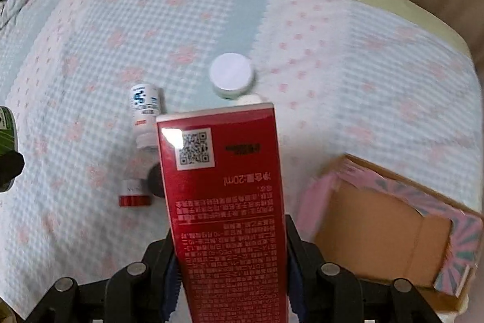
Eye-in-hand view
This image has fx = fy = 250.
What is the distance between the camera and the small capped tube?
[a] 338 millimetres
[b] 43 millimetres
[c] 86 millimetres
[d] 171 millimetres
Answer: a
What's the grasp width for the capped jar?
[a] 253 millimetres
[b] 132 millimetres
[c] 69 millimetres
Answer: c
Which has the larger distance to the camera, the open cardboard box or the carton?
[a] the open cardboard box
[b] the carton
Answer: a
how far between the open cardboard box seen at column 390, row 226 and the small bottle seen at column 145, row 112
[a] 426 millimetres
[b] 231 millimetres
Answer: a
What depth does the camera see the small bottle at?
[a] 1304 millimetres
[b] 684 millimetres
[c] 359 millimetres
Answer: c
